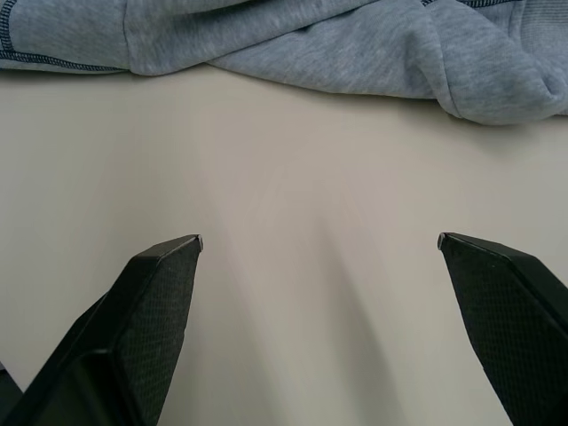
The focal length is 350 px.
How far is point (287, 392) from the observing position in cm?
13.9

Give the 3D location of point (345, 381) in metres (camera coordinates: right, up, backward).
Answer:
(0.027, -0.068, -0.140)

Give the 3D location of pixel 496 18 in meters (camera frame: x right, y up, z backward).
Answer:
(0.128, 0.114, -0.204)

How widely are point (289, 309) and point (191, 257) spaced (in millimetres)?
74

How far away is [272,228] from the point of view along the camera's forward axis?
0.175m

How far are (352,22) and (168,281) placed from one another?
0.185 m

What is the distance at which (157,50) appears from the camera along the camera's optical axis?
20.4 centimetres

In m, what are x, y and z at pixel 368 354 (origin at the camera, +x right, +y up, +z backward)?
(0.037, -0.059, -0.144)

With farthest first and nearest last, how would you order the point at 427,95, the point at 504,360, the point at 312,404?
the point at 427,95
the point at 312,404
the point at 504,360

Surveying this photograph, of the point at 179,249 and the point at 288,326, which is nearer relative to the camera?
the point at 179,249

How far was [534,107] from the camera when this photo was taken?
6.80 inches

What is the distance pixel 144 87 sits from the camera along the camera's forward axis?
21.8 centimetres

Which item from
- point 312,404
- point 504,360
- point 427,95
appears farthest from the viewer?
point 427,95

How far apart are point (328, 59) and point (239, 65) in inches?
2.14

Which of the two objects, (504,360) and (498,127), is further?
(498,127)

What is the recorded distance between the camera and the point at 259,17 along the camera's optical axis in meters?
0.204

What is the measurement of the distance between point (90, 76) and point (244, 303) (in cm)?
17.7

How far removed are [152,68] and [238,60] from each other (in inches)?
2.05

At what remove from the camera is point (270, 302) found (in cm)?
15.7

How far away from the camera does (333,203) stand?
18.0cm

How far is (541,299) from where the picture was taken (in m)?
0.062
